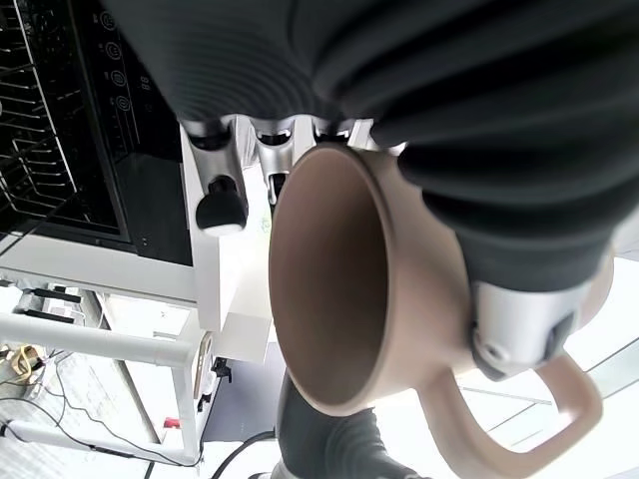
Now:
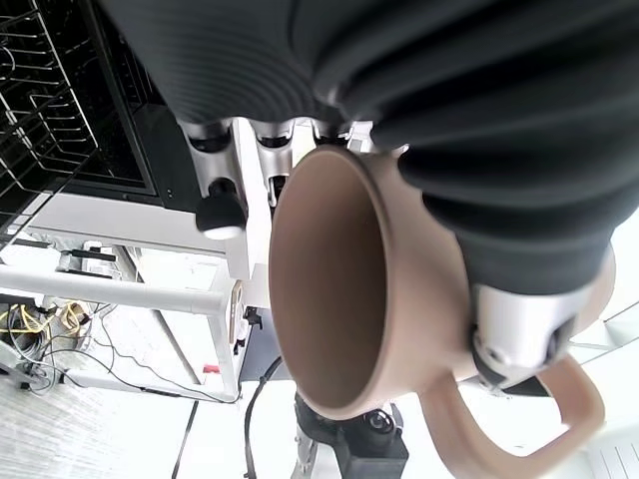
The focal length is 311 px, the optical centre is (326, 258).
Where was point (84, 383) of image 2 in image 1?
[27, 437]
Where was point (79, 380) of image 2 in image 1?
[22, 433]
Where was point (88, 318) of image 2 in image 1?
[41, 363]
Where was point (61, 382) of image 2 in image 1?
[2, 435]
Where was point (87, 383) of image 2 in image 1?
[30, 437]
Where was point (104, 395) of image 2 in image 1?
[48, 452]
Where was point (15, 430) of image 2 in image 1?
out of view
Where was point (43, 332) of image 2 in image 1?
out of view
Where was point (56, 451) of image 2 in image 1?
out of view
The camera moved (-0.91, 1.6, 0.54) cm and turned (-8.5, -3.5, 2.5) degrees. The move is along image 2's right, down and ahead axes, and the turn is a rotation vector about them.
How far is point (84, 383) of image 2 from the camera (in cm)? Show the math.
In image 1: (27, 437)
Lens distortion: small
With the camera's turn undone = (27, 437) rotated by (8.5, 3.5, -2.5) degrees = (86, 383)
Disparity in x = 86 - 84 = 2 px, too small to triangulate
Depth by eye ~ 134.6 cm
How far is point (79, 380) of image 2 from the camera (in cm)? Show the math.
In image 1: (22, 433)
Lens distortion: small
With the camera's turn undone = (22, 433) rotated by (8.5, 3.5, -2.5) degrees = (81, 380)
Disparity in x = 81 - 79 = 2 px, too small to triangulate
Depth by eye ~ 131.4 cm
